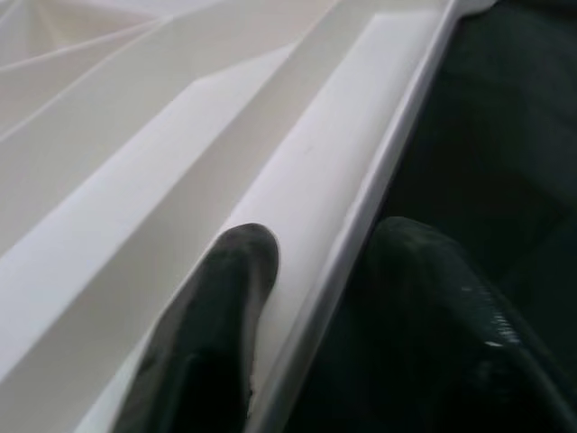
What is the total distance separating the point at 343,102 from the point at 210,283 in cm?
12.7

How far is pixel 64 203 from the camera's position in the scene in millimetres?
142

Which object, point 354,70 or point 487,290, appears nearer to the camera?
point 487,290

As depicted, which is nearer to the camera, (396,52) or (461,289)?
(461,289)

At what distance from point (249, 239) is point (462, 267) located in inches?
1.79

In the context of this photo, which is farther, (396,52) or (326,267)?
(396,52)

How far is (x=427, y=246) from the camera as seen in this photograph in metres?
0.07

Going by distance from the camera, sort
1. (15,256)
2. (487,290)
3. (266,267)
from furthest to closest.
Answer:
1. (15,256)
2. (266,267)
3. (487,290)

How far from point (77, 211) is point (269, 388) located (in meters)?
0.10

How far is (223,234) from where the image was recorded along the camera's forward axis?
8.8 cm

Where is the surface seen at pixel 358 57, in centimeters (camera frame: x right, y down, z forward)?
(3.6, -8.5, 19.4)

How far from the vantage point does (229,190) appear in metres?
0.14

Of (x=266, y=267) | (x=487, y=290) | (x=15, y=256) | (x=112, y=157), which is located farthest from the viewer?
(x=112, y=157)

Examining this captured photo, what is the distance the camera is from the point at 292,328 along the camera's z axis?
0.290ft

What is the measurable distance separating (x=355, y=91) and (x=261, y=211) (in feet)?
0.27

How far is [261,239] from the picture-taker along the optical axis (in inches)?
3.51

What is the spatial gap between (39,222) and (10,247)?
0.49 inches

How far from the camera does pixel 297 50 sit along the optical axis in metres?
0.18

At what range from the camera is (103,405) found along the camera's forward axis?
0.296ft

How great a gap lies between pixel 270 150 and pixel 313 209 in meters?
0.04

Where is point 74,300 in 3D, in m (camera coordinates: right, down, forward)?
(-0.056, 0.022, 0.094)

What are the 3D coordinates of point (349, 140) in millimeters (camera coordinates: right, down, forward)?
(24, -31, 150)

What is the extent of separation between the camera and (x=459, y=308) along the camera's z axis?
0.06m
